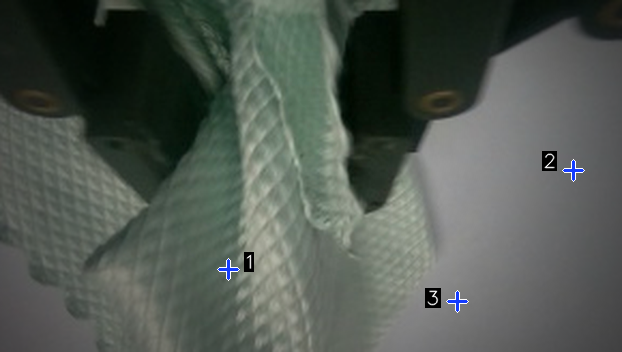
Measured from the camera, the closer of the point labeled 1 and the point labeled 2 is the point labeled 1.
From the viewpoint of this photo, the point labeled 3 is 6 inches away.
